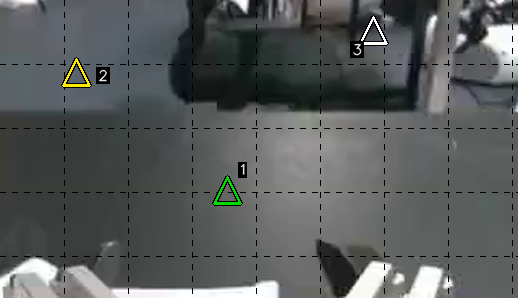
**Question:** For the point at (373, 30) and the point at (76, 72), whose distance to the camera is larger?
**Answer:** point at (373, 30)

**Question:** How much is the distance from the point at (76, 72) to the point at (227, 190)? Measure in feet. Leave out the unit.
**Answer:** 9

